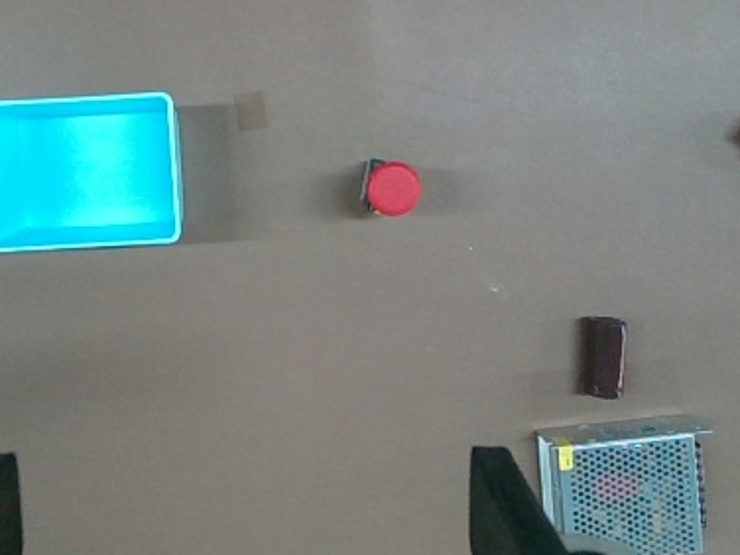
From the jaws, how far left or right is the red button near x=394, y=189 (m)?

That's 0.078 m right.

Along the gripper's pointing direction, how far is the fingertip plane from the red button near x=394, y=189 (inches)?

15.0 in or so.

